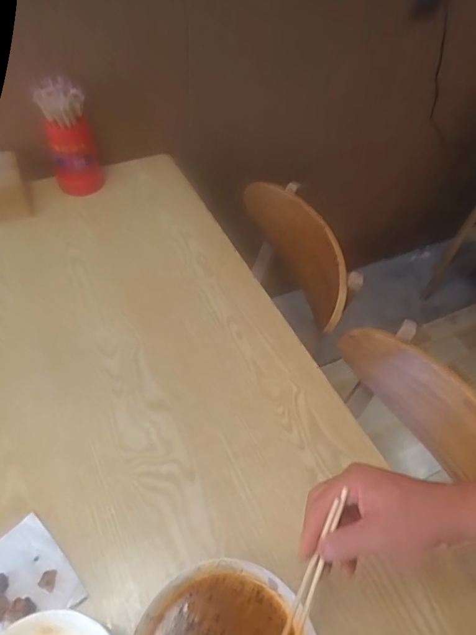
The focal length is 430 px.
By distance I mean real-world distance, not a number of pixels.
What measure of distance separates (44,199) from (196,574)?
0.773 m

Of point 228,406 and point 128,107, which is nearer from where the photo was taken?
point 228,406

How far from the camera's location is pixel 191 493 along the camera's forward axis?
0.578 meters

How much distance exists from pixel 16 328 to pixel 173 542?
0.433m

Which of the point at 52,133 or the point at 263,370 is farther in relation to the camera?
the point at 52,133

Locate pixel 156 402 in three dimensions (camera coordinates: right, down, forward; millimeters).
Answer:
(-123, 129, 655)

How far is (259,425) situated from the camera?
0.643 meters

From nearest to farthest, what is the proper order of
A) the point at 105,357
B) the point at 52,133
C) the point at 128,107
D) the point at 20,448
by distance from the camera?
the point at 20,448 → the point at 105,357 → the point at 52,133 → the point at 128,107

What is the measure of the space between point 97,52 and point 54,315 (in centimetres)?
65.7

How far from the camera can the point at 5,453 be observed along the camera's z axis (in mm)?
601

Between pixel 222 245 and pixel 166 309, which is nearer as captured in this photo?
pixel 166 309

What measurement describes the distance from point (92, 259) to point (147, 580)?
548mm

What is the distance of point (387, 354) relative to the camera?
772 mm

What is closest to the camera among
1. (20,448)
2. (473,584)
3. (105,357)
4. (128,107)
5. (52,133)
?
(473,584)

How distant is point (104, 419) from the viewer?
2.067 ft

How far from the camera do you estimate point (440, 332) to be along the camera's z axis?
1.624 meters

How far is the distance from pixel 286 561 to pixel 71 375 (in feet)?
1.342

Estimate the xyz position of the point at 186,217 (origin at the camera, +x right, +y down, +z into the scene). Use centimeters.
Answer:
(-10.4, -20.3, 87.7)

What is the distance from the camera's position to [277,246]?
1079mm

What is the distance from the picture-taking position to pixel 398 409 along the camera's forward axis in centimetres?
82.3

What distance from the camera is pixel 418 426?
804 millimetres

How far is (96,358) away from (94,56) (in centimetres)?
74.7

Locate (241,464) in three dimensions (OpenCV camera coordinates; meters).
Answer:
(0.005, 0.206, 0.605)
